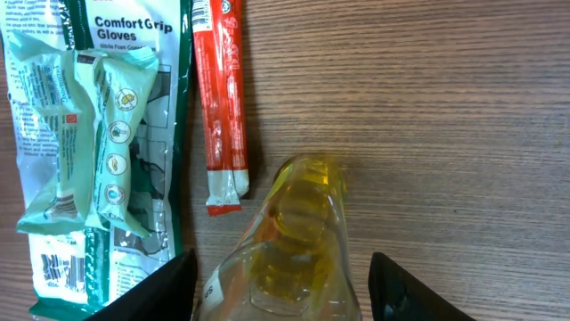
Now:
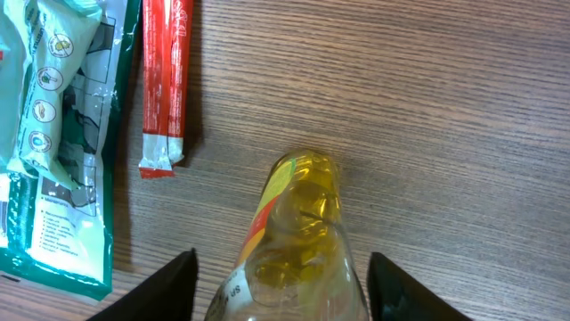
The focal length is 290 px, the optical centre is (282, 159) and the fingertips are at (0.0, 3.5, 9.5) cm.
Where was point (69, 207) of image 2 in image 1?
[142, 255]
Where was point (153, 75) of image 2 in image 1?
[211, 112]
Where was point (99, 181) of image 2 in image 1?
[168, 225]
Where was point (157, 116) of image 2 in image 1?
[219, 151]
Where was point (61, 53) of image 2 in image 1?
[127, 106]
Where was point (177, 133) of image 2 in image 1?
[242, 165]
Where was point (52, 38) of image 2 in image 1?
[119, 94]
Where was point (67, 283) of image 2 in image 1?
out of view
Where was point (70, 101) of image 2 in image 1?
[135, 150]
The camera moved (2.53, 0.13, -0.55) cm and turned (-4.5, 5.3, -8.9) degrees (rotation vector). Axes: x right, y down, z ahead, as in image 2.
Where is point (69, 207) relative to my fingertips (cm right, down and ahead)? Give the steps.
In image 1: (142, 255)
Lens distortion: small
Corrected for the turn = (142, 255) rotated by (4.5, -5.3, 8.9) degrees = (99, 209)
Parallax in x = 99 - 69 = 30 px
Pixels from centre = 99 - 282 = -183 px
Depth = (focal length * move right - pixels from centre * move ahead) / parallax = (290 * 2.53 - (-183) * (-0.55)) / 30 = (733.7 - 100.65) / 30 = 633.05 / 30 = 21.1 cm
Right of the camera: about -15.7 cm
Down from the camera: about 3.5 cm
From the fingertips = (right, down, depth) - fingertips = (-15.7, 3.5, 21.1) - (0.0, 3.5, 9.5) = (-15.7, 0.0, 11.6) cm
Would closing now pinch that exact spot? no
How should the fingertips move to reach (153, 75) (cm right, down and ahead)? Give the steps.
In image 1: (211, 112)
Lens distortion: small
Corrected for the turn = (211, 112) rotated by (4.5, -5.3, 8.9) degrees = (191, 74)
Parallax in x = 191 - 153 = 38 px
Pixels from centre = 191 - 282 = -91 px
Depth = (focal length * move right - pixels from centre * move ahead) / parallax = (290 * 2.53 - (-91) * (-0.55)) / 38 = (733.7 - 50.05) / 38 = 683.65 / 38 = 18.0 cm
Right of the camera = (x - centre x) * depth / focal length = (153 - 282) * 18.0 / 290 = -8.0 cm
Down from the camera = (y - centre y) * depth / focal length = (75 - 159) * 18.0 / 290 = -5.2 cm
From the fingertips = (right, down, depth) - fingertips = (-8.0, -5.2, 18.0) - (0.0, 3.5, 9.5) = (-8.0, -8.7, 8.5) cm
Would closing now pinch that exact spot? no
